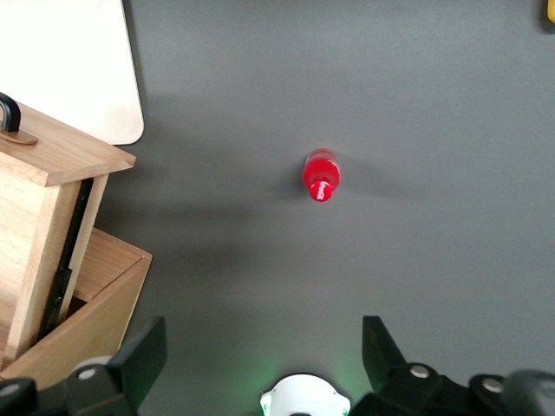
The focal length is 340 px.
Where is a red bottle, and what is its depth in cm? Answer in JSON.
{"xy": [321, 173], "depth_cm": 41.7}
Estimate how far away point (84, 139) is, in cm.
39.7
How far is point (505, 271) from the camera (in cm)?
59.8
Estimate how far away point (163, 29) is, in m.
0.531
